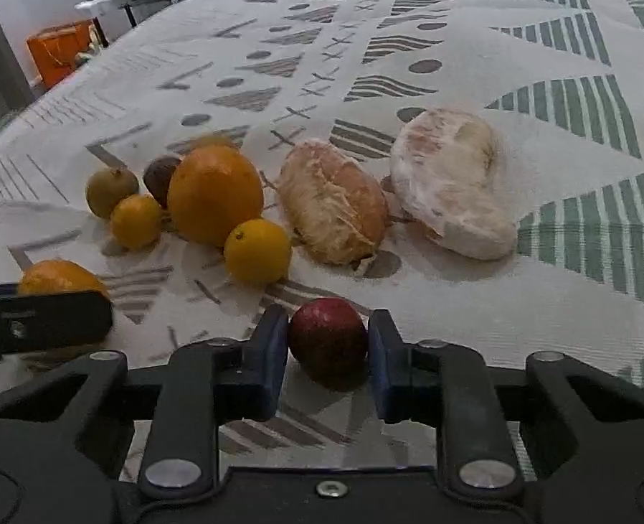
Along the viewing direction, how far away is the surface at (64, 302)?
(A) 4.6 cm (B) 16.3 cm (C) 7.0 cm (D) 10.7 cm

B

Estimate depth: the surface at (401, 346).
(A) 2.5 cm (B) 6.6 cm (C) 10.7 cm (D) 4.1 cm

C

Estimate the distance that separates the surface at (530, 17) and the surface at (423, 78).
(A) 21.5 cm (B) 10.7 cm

B

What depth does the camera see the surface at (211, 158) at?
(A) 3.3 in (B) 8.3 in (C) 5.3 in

B

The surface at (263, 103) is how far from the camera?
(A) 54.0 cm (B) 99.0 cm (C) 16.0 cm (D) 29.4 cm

D

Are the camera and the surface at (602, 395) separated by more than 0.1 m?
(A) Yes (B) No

B

